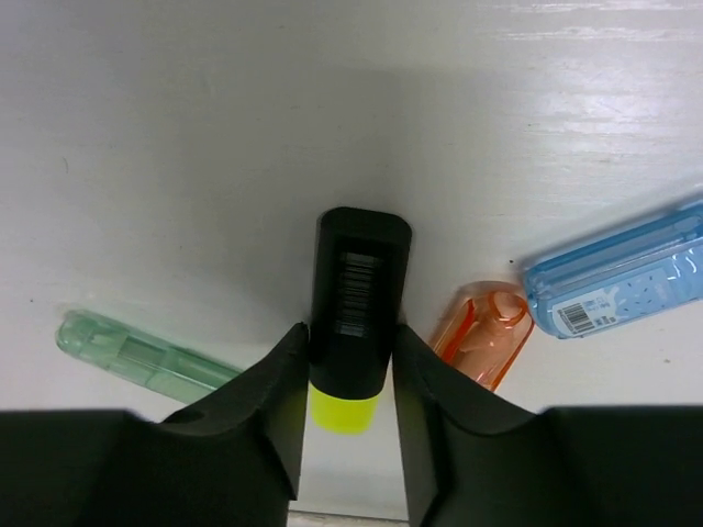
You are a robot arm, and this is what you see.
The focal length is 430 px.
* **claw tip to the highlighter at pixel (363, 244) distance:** 0.051 metres
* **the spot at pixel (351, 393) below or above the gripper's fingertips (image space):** below
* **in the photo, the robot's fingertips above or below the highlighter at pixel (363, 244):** below
